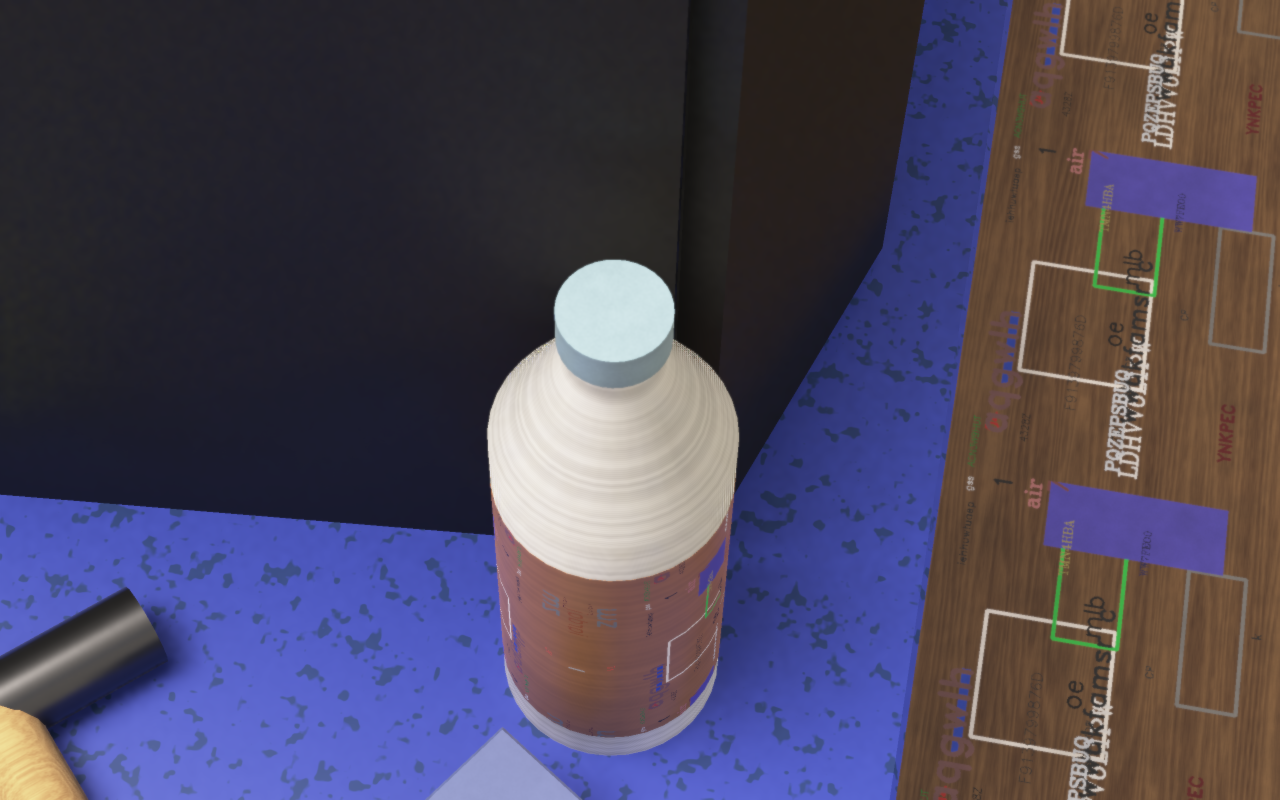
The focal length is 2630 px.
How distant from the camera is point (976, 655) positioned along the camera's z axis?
5.469ft

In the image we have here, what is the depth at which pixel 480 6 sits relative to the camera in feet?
2.030

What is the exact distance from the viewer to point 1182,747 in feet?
5.374

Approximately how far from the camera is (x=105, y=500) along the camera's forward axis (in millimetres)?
862

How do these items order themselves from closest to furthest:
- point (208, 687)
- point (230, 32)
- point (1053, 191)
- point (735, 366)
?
point (230, 32), point (735, 366), point (208, 687), point (1053, 191)

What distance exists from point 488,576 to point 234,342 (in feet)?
0.438

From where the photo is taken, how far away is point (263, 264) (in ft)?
2.384

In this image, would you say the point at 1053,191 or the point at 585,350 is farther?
the point at 1053,191

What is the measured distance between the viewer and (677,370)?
26.84 inches

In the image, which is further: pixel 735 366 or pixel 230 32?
pixel 735 366

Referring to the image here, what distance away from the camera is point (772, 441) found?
87.9 cm

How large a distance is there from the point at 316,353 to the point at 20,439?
0.400 ft

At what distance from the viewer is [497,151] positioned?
0.670 m

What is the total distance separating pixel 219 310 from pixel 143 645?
4.93 inches

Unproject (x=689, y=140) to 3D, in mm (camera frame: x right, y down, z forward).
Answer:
(13, -66, 672)

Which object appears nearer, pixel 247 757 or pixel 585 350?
pixel 585 350

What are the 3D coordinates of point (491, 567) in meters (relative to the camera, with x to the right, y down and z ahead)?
(-0.048, 0.054, 0.854)

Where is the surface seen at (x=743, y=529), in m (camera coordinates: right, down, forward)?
(0.034, 0.042, 0.862)

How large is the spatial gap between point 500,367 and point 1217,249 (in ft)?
3.769

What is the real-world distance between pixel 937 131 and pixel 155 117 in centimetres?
35.8

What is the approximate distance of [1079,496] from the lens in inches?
67.89

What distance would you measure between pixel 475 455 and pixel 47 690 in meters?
0.149

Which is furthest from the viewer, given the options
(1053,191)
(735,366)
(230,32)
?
(1053,191)
